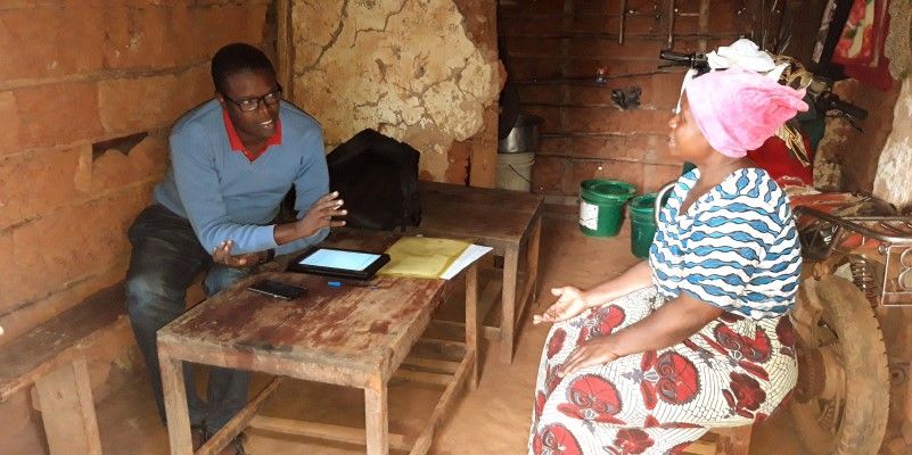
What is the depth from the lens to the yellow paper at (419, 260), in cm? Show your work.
Edge pixels: (379, 273), (470, 244)
Real size across the line of sight ≈ 34.1 cm
Apparent size = √((470 - 379)² + (273 - 244)²) = 96 px
Focal length ≈ 710 px
Depth = focal length × real size / apparent size = 710 × 34.1 / 96 = 252.2 cm
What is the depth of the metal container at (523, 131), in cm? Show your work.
Edge pixels: (499, 140), (539, 140)
Real size across the line of sight ≈ 28.7 cm
Apparent size = 539 - 499 = 40 px
Depth = focal length × real size / apparent size = 710 × 28.7 / 40 = 509.4 cm
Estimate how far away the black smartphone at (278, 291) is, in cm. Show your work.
Edge pixels: (251, 284), (305, 295)
Real size across the line of sight ≈ 16.8 cm
Apparent size = √((305 - 251)² + (295 - 284)²) = 55 px
Depth = focal length × real size / apparent size = 710 × 16.8 / 55 = 216.9 cm
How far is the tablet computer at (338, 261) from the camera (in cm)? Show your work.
Edge pixels: (296, 258), (382, 267)
Real size across the line of sight ≈ 29.0 cm
Apparent size = √((382 - 296)² + (267 - 258)²) = 86 px
Depth = focal length × real size / apparent size = 710 × 29.0 / 86 = 239.4 cm
